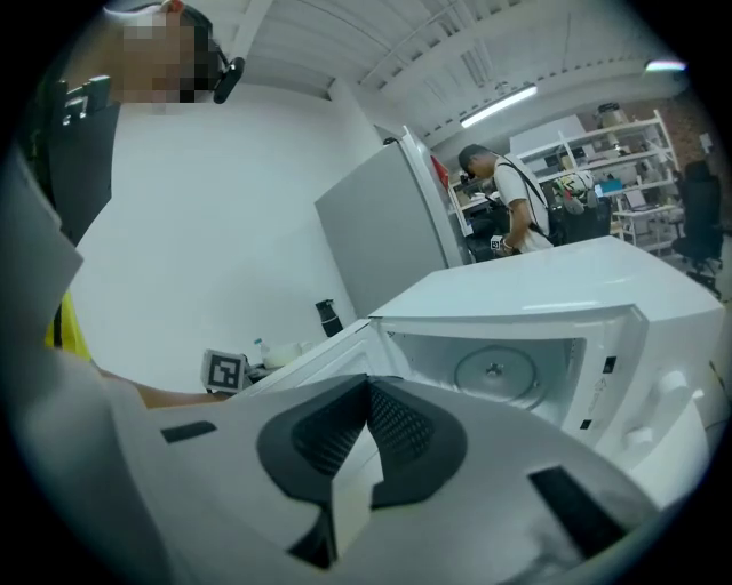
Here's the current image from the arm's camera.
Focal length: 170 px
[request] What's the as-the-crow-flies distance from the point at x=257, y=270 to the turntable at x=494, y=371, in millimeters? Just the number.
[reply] 905
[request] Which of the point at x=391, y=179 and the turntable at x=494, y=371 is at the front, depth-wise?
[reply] turntable at x=494, y=371
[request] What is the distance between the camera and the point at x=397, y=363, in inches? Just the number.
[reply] 12.7
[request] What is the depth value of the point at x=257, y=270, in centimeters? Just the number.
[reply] 70.4
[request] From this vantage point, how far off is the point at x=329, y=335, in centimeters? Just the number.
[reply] 84.5
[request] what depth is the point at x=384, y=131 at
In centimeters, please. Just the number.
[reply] 116.9
